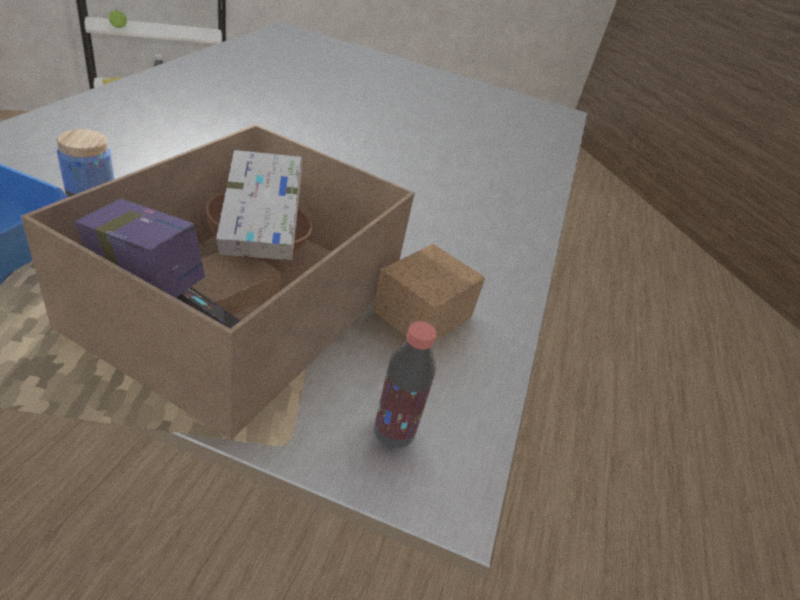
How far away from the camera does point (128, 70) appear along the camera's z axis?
2.734 m

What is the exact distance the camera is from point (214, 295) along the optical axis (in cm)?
78.7

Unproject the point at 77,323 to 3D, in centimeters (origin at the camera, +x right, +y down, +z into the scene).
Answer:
(-39.7, 2.9, 70.2)

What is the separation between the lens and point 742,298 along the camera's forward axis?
258.1cm

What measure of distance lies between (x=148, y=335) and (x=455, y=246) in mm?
605

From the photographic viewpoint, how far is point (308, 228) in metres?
0.892

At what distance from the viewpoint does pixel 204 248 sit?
92.7 cm

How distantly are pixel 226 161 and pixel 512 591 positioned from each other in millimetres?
1144

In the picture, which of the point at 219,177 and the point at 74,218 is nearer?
the point at 74,218

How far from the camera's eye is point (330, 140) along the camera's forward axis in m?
1.338

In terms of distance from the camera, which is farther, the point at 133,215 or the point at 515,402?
the point at 515,402

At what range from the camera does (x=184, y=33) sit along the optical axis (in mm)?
2424

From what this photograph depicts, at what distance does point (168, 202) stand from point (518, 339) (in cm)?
56.6

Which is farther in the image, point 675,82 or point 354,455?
point 675,82

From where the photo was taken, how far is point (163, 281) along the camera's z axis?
637mm

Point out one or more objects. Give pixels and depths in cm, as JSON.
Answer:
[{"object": "box", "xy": [427, 291], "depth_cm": 81.6}]

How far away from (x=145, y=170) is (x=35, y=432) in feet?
3.347

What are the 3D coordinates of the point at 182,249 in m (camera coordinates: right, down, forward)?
(-0.247, -0.057, 0.648)
